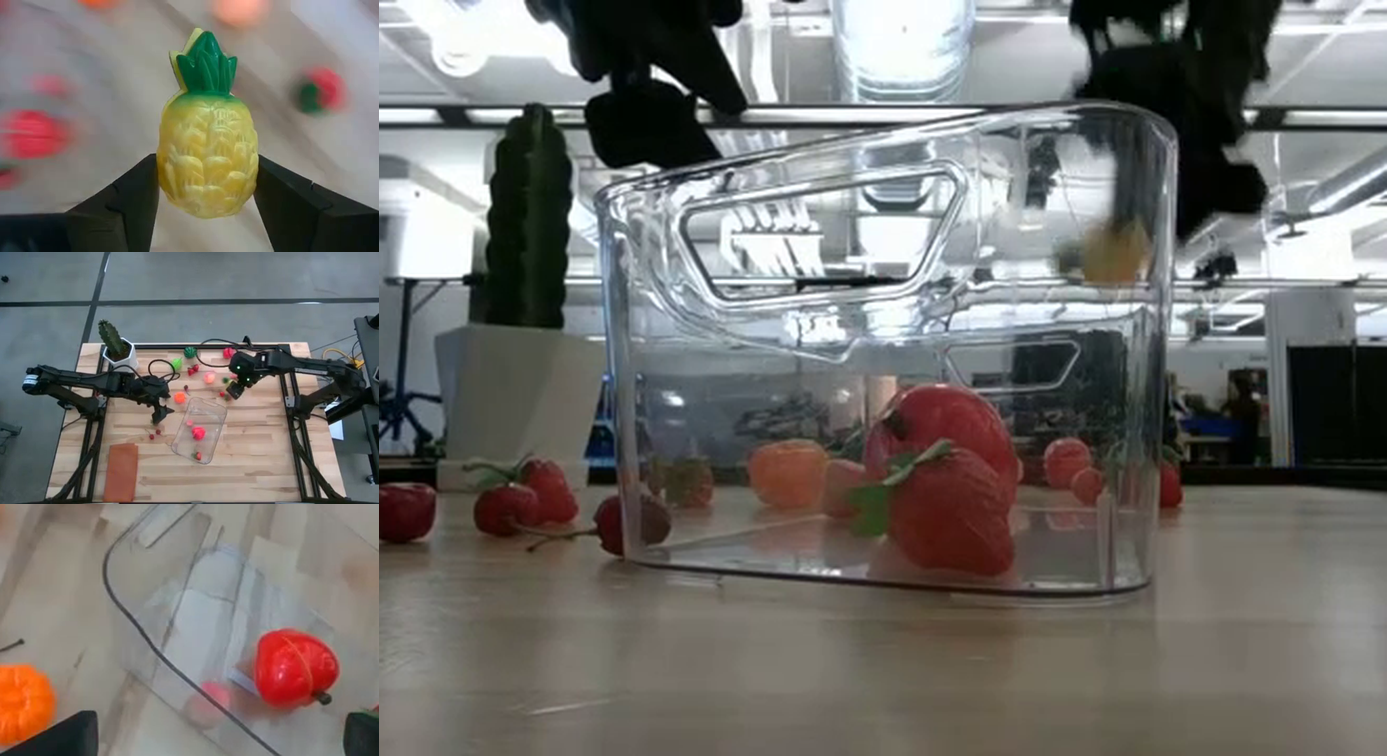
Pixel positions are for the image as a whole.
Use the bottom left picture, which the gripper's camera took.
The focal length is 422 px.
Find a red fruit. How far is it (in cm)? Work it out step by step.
Location: (295, 668)
Endpoints: (253, 668), (339, 668)
Size in pixels = 339 - 253 = 86 px
Actual size ≈ 6.1 cm
Distance from the camera = focal length × actual size / size in pixels = 422 × 6.1 / 86 = 29.9 cm
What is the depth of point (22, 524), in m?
0.335
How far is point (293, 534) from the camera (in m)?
0.394
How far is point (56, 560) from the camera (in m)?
0.330
